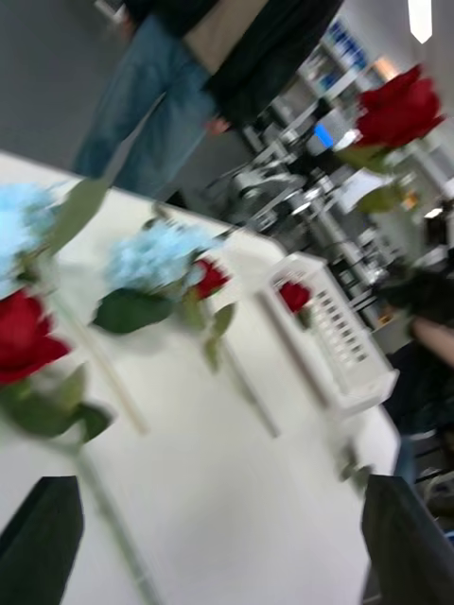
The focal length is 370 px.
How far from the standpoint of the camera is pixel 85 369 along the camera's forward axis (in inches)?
14.90

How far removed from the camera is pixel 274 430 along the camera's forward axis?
59.2 centimetres

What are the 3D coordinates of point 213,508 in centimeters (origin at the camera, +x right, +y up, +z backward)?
(-1.3, -22.7, -40.7)

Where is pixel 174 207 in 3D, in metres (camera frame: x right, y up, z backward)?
(-0.338, 0.642, -2.497)

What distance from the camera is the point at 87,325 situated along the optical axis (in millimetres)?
417

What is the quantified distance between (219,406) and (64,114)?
7.359 feet

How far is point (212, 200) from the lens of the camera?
302.7 cm

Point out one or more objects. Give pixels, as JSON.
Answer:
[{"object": "red flower", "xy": [398, 106]}]

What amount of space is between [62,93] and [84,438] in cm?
260.0

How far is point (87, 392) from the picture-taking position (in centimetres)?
36.9

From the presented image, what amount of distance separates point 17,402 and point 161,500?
0.561 feet

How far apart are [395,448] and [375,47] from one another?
565.4cm

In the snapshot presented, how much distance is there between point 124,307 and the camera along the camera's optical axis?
0.45 metres

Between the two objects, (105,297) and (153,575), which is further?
(105,297)

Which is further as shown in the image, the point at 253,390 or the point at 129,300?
the point at 253,390

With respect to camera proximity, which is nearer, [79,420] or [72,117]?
[79,420]

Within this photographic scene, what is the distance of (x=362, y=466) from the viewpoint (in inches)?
29.37

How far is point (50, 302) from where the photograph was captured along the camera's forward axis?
0.40m
